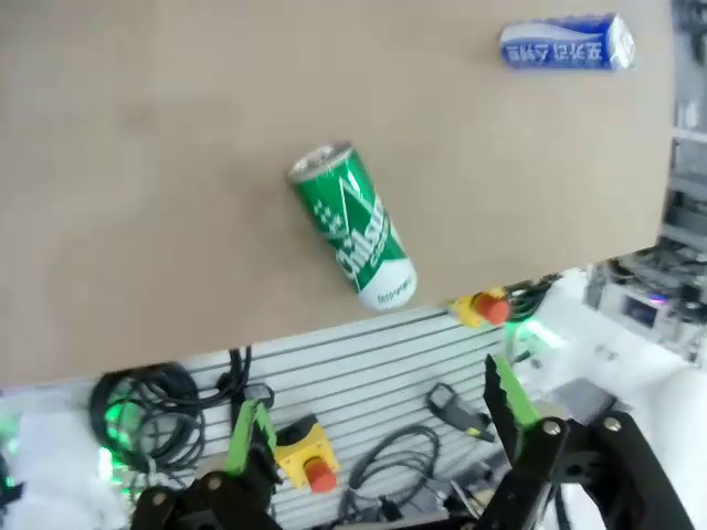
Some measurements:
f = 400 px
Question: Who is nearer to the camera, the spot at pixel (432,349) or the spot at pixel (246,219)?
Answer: The spot at pixel (246,219).

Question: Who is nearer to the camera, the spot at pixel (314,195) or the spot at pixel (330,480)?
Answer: The spot at pixel (314,195).

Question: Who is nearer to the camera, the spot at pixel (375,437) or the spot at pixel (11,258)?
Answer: The spot at pixel (11,258).

